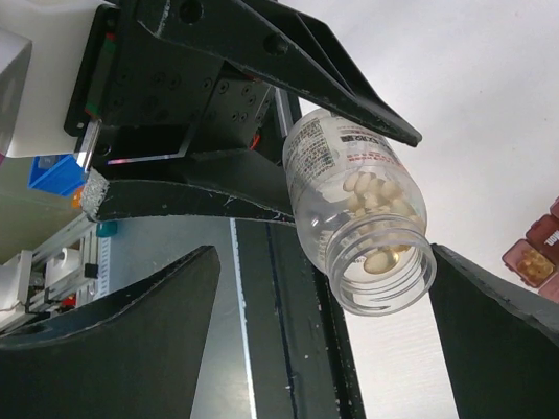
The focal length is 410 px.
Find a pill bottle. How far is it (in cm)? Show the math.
Location: (357, 204)
Edges: (295, 223), (422, 197)
Size in pixels = √((422 − 295)² + (223 − 197)²) = 130 px
Actual size ≈ 5.1 cm
Distance from the camera = focal length × actual size ÷ size in pixels = 410 × 5.1 ÷ 130 = 16.1 cm
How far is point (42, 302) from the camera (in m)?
0.871
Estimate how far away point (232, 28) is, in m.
0.135
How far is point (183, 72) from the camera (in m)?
0.157
